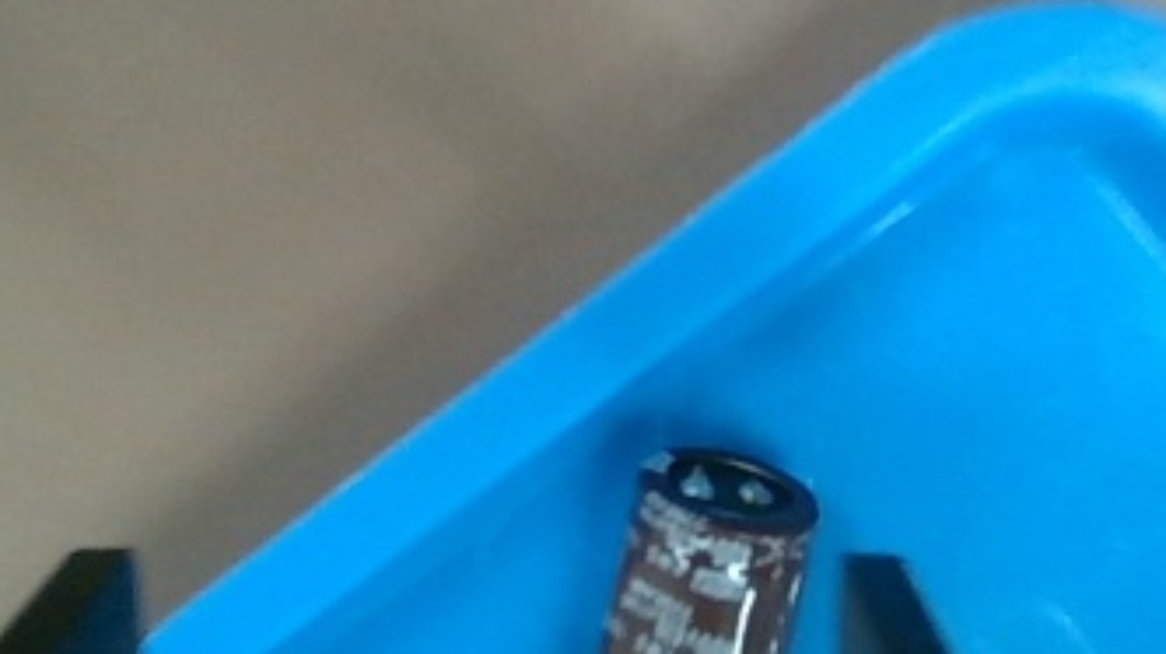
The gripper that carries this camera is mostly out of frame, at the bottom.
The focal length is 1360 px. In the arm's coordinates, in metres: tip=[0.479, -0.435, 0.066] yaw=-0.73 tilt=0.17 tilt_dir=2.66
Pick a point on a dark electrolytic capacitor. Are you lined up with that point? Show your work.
Dark electrolytic capacitor: at (719, 526)
Spot straight below the gripper: (572, 454)
Gap right in the picture ≈ 0.025 m
Gap up in the picture ≈ -0.002 m
Picture right, in the arm's axes = (cos(yaw), sin(yaw)) = (cos(-0.73), sin(-0.73)) = (0.745, -0.667)
Picture up, in the arm's axes = (-sin(yaw), cos(yaw)) = (0.667, 0.745)
Move = gap right × picture right + gap up × picture up = 0.025 × (0.745, -0.667) + (-0.002) × (0.667, 0.745) = (0.017, -0.018) m
New position = tip + move = (0.479, -0.435) + (0.017, -0.018) = (0.496, -0.453) m
Distance to move = √(0.017² + (-0.018)²) = 0.025 m
Lined up (within 0.02 m)? 0.025 ≥ 0.02, so no
